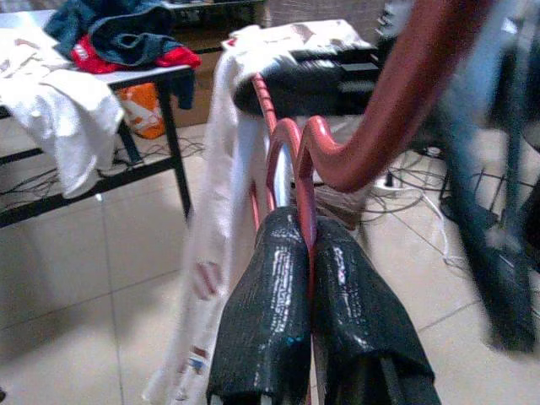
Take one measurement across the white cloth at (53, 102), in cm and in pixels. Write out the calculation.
Real span ≈ 14.9 cm
Edge pixels: (21, 125), (91, 76)
Span in pixels = √((91 − 21)² + (125 − 76)²) = 85 px
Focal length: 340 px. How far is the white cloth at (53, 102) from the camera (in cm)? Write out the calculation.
Depth = focal length × real span / span in pixels = 340 × 14.9 / 85 = 59.6 cm
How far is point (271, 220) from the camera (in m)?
0.083
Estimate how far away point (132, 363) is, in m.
0.889
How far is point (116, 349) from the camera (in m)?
0.915
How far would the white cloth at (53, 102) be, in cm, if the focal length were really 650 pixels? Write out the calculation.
Depth = focal length × real span / span in pixels = 650 × 14.9 / 85 = 113.9 cm
